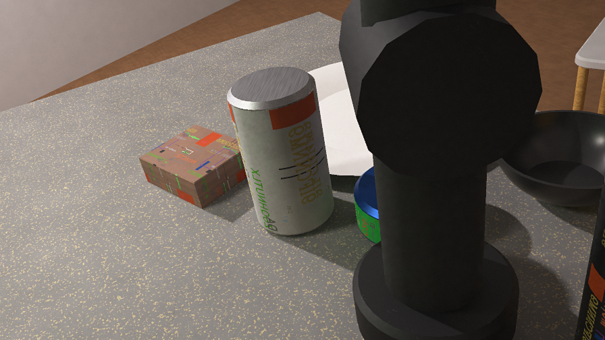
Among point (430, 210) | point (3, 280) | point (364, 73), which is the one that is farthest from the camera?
point (3, 280)

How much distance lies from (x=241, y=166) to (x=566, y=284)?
0.289 m

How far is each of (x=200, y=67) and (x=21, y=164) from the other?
0.903ft

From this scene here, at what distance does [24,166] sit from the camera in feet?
2.005

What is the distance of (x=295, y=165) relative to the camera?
399mm

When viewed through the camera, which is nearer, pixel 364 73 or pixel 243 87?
pixel 364 73

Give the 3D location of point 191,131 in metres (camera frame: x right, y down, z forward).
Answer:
(-0.113, -0.040, 0.554)

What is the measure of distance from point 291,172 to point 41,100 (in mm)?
524

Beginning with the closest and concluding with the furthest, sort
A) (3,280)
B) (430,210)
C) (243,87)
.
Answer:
(430,210)
(243,87)
(3,280)

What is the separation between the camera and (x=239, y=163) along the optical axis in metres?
0.508

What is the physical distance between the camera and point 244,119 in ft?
1.255

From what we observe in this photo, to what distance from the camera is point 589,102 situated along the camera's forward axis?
7.183 feet

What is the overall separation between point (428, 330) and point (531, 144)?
236 millimetres

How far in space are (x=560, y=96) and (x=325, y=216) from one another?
213.8 cm

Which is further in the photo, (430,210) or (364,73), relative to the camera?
(430,210)

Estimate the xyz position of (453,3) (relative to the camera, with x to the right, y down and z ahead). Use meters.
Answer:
(0.059, -0.065, 0.212)

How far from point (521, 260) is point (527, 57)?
0.686ft

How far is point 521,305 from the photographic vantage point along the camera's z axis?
348 mm

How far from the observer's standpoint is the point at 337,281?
1.279 ft

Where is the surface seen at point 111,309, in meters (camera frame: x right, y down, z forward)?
(-0.141, 0.104, 0.401)

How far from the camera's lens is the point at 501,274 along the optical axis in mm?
326

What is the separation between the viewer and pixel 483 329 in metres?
0.297
